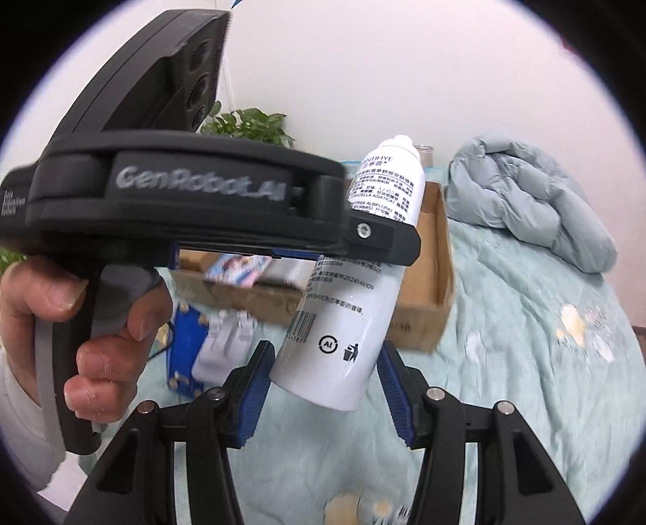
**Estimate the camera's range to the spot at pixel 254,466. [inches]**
7.3

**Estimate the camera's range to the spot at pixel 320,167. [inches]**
2.0

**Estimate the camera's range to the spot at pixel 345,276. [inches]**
4.2

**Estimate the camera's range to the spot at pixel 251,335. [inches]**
12.2

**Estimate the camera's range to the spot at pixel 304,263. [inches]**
11.3

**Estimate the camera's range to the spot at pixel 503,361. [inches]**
8.9

